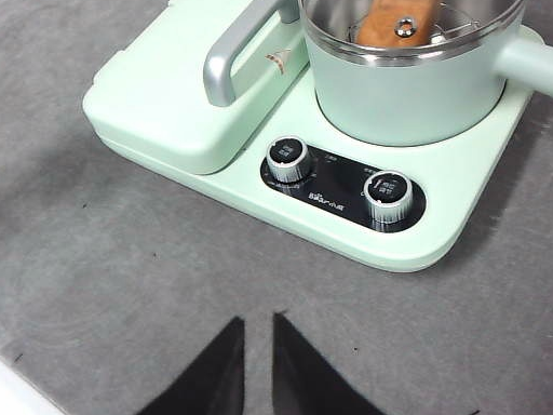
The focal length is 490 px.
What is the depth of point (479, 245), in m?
0.380
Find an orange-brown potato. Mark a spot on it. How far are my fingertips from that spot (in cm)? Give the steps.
Where the fingertips would meet: at (259, 332), depth ≈ 12.3 cm
Orange-brown potato: at (398, 10), depth ≈ 34.8 cm
Forward = object depth − fingertip depth = 34.8 − 12.3 = 22.5 cm
Right of the fingertips ≈ 10.0 cm
Down from the fingertips ≈ -17.6 cm
Distance = √(forward² + right² + down²) = √(22.5² + 10.0² + (-17.6)²) = 30.3 cm
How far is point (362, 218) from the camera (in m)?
0.353
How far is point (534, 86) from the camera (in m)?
0.325
